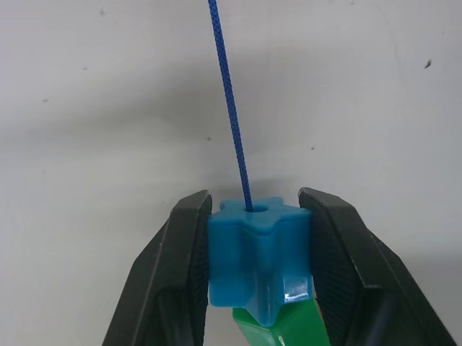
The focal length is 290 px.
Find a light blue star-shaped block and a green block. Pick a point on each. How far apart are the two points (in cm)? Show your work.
Light blue star-shaped block: at (258, 249), depth ≈ 7.8 cm
Green block: at (299, 326), depth ≈ 9.2 cm
Offset in the image plane ≈ 3.3 cm
Depth offset = 9.2 − 7.8 = 1.4 cm
Total distance = √(offset in the image plane² + depth offset²) = √(3.3² + 1.4²) = 3.6 cm
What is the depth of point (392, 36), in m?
0.110
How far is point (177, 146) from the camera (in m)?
0.119
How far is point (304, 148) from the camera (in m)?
0.119
